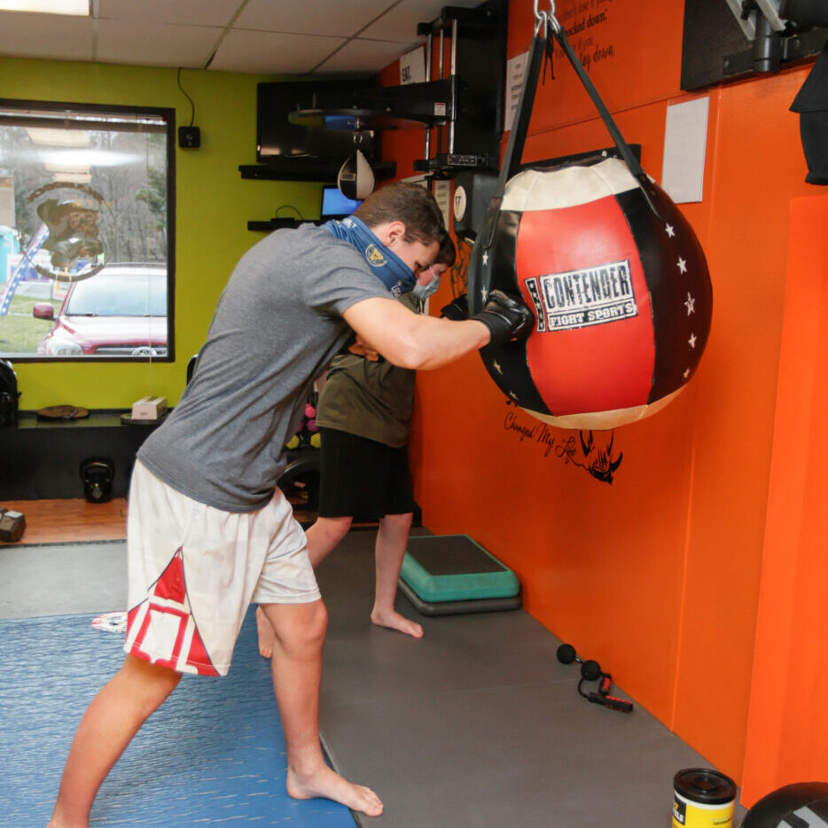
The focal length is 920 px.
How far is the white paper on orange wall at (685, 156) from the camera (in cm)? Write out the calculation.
Endpoints: (688, 100), (681, 204)
Physical size ≈ 29.0 cm
Size in pixels = sqrt((688 - 681)^2 + (204 - 100)^2) = 104 px
Distance = focal length * physical size / size in pixels = 920 * 29.0 / 104 = 256.5 cm
